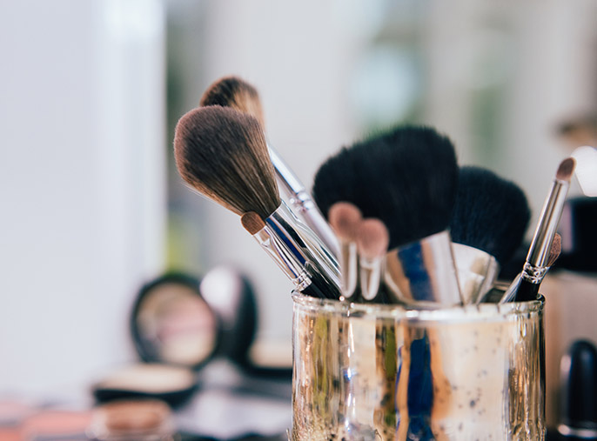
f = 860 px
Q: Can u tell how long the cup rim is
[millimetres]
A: 79
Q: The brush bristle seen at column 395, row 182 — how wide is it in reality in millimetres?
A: 46
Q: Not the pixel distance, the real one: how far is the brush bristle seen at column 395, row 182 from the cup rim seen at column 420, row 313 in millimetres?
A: 43
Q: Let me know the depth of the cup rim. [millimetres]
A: 274
